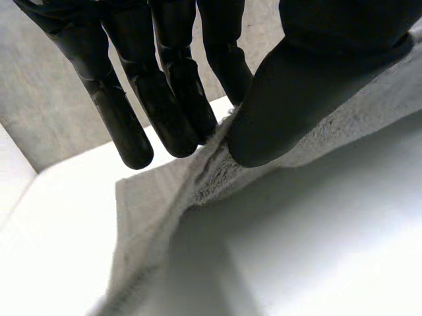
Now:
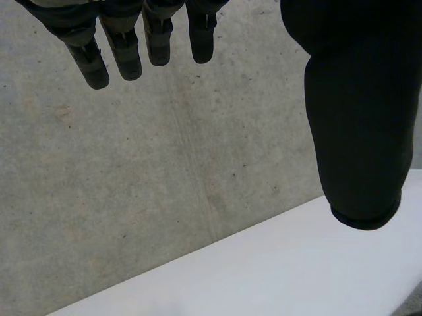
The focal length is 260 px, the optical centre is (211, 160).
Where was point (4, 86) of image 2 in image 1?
out of view
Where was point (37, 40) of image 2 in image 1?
out of view
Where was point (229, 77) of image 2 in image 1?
out of view
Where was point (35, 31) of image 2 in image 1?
out of view
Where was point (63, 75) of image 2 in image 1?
out of view
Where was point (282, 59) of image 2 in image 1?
out of view
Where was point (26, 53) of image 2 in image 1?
out of view
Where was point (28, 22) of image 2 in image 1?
out of view
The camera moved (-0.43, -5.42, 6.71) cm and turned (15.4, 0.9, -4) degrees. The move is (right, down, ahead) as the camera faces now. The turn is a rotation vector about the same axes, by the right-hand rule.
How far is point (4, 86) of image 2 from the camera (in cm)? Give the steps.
Match in image 1: out of view, so can't triangulate
Estimated depth ~ 55.2 cm
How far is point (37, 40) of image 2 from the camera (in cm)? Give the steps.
Match in image 1: out of view, so can't triangulate
Estimated depth ~ 55.8 cm
